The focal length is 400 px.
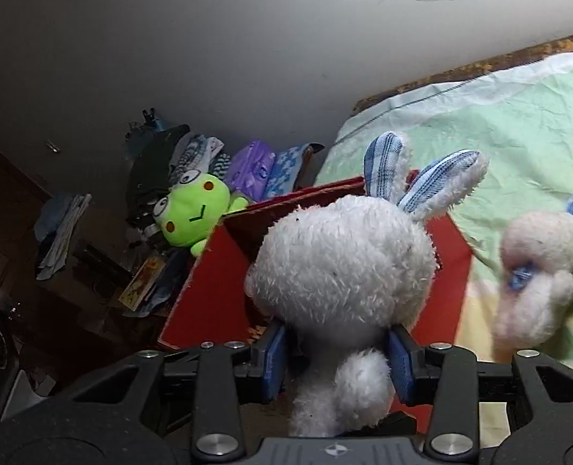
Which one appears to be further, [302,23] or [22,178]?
[22,178]

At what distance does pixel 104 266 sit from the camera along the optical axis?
1.156 m

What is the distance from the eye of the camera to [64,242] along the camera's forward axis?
127.7 cm

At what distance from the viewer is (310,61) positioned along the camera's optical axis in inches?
29.88

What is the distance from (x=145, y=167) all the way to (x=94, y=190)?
46.61 inches

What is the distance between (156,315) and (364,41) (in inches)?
28.87

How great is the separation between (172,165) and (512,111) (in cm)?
71.9

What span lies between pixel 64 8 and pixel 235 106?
1.985 ft

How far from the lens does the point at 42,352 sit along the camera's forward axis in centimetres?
219.2

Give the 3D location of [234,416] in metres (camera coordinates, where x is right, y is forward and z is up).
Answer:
(-0.010, 0.067, -0.033)

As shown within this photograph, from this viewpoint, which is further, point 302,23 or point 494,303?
point 302,23

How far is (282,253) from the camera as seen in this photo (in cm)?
13.5

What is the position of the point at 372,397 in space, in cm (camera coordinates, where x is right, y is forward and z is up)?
(2.5, 11.4, -5.1)

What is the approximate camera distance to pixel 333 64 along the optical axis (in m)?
0.744

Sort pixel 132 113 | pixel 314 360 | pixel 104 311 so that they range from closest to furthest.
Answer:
pixel 314 360 → pixel 132 113 → pixel 104 311

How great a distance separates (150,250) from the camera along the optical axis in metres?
1.151

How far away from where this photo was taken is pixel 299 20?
686 millimetres

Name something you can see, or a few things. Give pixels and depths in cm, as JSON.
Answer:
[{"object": "smaller white rabbit", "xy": [538, 279], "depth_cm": 25.8}, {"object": "box", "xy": [210, 306], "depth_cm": 50.7}, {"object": "green frog plush", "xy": [194, 209], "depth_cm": 68.5}, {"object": "green sheet", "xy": [527, 124], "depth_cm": 41.8}]
